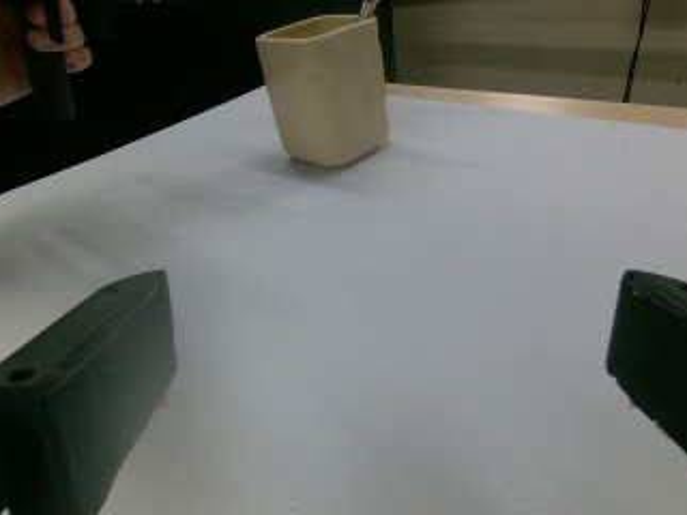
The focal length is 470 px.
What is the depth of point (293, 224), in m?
0.345
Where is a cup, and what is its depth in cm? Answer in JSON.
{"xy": [320, 54], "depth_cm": 34.9}
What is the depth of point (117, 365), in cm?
7.2
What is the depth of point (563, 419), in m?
0.184
